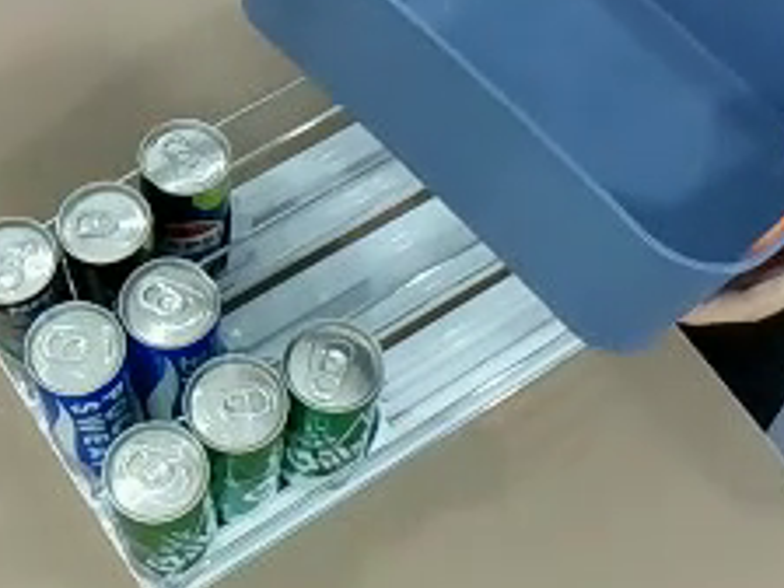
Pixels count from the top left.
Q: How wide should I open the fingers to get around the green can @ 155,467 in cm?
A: 4.7 cm.
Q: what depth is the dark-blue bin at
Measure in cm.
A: 61.4 cm.
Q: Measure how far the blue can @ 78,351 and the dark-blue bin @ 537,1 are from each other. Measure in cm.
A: 29.7 cm.
